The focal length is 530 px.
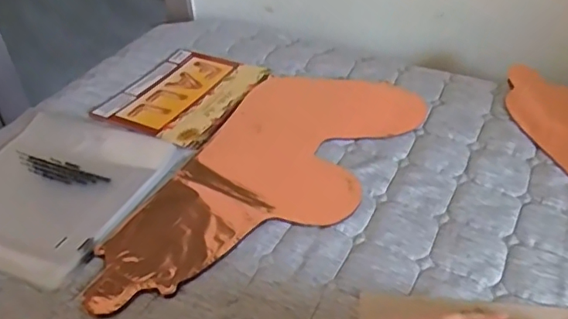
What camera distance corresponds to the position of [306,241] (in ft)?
1.671

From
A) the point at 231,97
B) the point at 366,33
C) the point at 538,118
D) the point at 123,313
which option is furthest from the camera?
the point at 366,33

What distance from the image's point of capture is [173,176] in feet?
1.933

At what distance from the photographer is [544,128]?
2.042 ft

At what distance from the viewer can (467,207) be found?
53.5 centimetres

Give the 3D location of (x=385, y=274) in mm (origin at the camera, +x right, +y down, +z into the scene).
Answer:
(91, 103, 477)

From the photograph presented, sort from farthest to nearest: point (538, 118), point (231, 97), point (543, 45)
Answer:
point (543, 45) → point (231, 97) → point (538, 118)

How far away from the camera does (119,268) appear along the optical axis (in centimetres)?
48.7

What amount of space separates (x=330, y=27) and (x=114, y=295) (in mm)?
840

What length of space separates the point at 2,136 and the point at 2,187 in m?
0.098

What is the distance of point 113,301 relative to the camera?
0.458 metres

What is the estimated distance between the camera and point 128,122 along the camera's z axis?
683mm

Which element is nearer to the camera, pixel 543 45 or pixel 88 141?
pixel 88 141

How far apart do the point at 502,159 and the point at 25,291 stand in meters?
0.498

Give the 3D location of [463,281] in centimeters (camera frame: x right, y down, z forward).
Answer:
(15.7, 10.7, 46.8)

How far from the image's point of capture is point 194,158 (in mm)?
611

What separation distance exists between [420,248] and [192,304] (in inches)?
8.48

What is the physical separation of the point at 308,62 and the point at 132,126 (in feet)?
0.873

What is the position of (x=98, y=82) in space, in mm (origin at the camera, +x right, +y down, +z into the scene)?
(-262, -109, 754)

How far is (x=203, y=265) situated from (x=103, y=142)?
0.239 metres

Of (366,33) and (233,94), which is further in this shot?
(366,33)

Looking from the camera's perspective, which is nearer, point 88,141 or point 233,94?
point 88,141

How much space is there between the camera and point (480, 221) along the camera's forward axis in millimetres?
520
